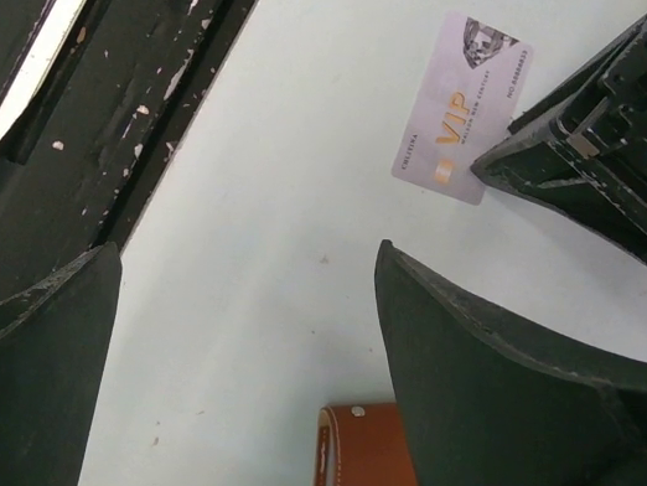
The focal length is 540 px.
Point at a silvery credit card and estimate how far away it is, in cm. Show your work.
Pixel: (477, 66)
Opposite edges: (436, 192), (491, 27)
Apparent size = √((491 − 436)² + (192 − 27)²) = 174 px
Actual size ≈ 8.6 cm
Distance = focal length × actual size ÷ apparent size = 540 × 8.6 ÷ 174 = 26.7 cm
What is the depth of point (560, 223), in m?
0.29
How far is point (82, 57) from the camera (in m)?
0.22
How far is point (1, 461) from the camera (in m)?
0.08
